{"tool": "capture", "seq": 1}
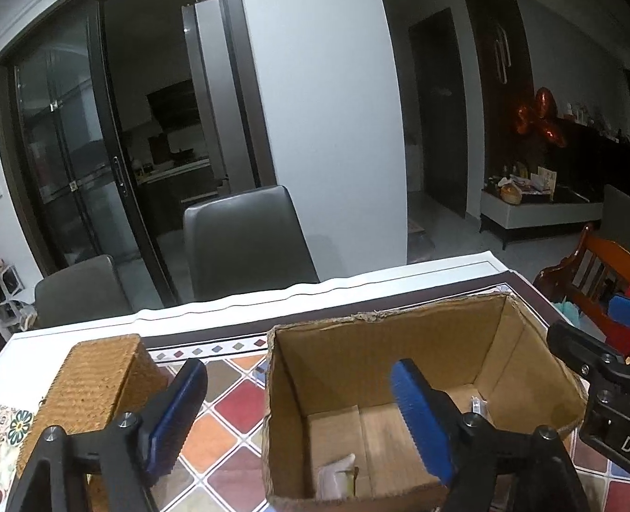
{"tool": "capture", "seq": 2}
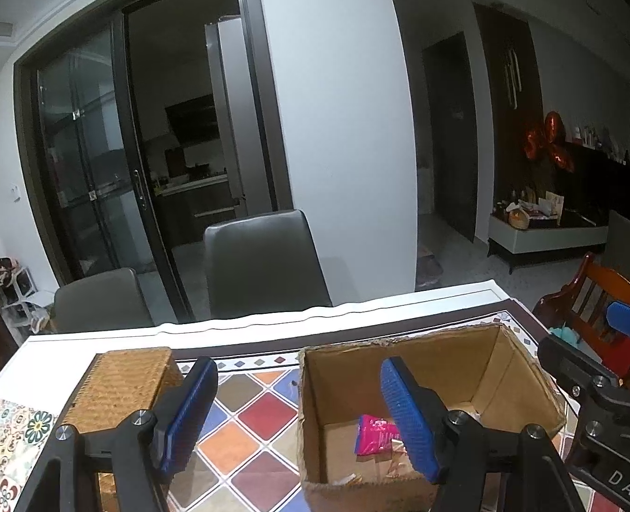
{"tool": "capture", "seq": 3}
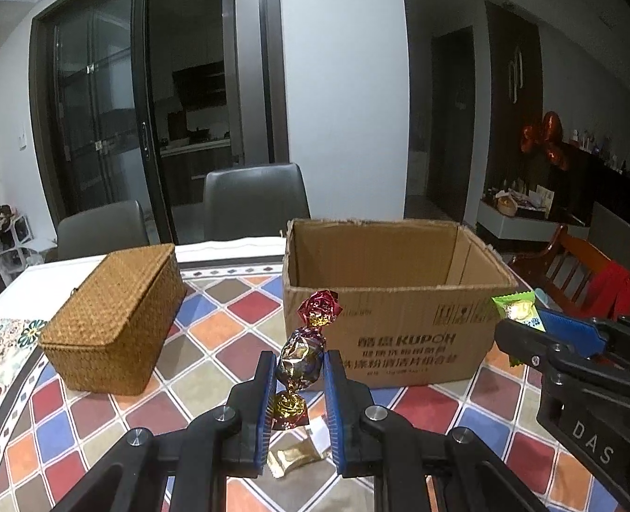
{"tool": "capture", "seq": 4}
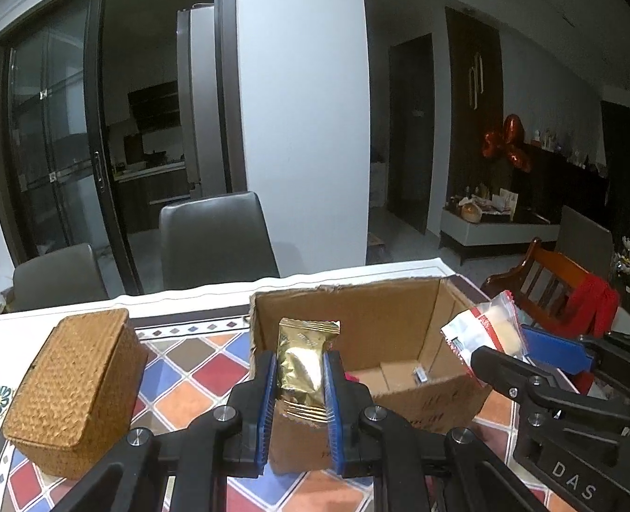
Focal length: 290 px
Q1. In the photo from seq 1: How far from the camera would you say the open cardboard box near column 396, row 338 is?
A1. The open cardboard box near column 396, row 338 appears at a camera distance of 9.7 inches.

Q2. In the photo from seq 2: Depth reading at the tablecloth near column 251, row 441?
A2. Looking through the camera, the tablecloth near column 251, row 441 is about 12.8 inches away.

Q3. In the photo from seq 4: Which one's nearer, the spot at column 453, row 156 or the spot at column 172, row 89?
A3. Depth-wise, of the spot at column 453, row 156 and the spot at column 172, row 89, the nearer is the spot at column 453, row 156.

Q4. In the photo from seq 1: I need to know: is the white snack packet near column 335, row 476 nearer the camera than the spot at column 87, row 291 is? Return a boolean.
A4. true

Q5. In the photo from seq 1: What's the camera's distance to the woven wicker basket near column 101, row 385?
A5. The distance from the camera to the woven wicker basket near column 101, row 385 is 10.1 inches.

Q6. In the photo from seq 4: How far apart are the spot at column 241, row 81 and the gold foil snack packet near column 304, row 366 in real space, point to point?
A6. The distance separating the spot at column 241, row 81 and the gold foil snack packet near column 304, row 366 is roughly 50.8 inches.

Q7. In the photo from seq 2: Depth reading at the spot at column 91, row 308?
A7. In camera coordinates, the spot at column 91, row 308 has a depth of 25.8 inches.

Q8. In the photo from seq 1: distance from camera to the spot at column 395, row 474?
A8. The range from the camera to the spot at column 395, row 474 is 8.7 inches.

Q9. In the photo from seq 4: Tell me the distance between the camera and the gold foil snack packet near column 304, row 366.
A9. From the lens, the gold foil snack packet near column 304, row 366 is about 4.4 inches away.

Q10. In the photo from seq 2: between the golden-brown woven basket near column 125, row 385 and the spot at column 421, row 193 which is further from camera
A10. Seen from the camera, of the golden-brown woven basket near column 125, row 385 and the spot at column 421, row 193 the further one is the spot at column 421, row 193.

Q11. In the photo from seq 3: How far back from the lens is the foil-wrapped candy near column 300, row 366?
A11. The foil-wrapped candy near column 300, row 366 has a depth from the camera of 4.2 inches.

